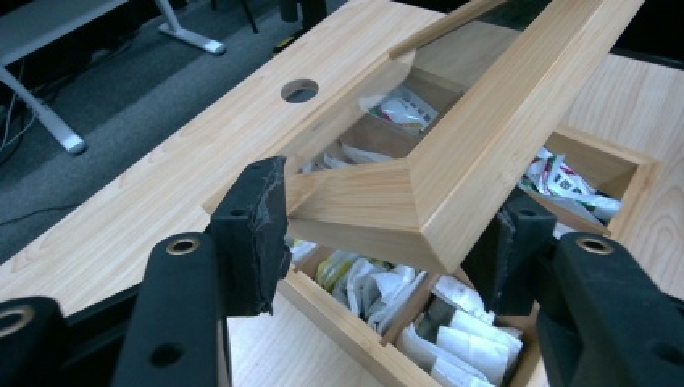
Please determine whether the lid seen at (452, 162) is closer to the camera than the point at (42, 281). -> yep
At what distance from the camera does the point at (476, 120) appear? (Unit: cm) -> 9 centimeters
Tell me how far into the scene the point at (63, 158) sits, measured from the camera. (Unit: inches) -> 56 inches
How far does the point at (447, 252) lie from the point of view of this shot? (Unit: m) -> 0.08 meters
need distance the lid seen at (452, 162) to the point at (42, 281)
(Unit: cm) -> 40 centimeters
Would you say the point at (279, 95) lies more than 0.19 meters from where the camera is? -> yep
